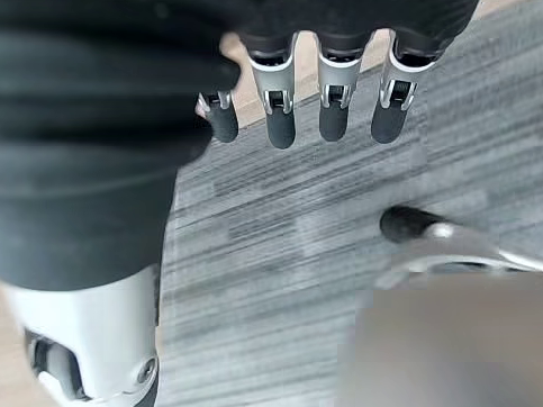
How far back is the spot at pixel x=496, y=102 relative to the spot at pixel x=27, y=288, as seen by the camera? 20.1 inches
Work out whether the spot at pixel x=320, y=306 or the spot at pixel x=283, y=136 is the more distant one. The spot at pixel x=320, y=306
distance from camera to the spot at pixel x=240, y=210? 27.5 inches
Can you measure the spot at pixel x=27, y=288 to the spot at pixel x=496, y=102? 26.4 inches
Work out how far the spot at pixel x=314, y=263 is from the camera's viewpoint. 25.2 inches
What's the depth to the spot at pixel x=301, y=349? 24.9 inches
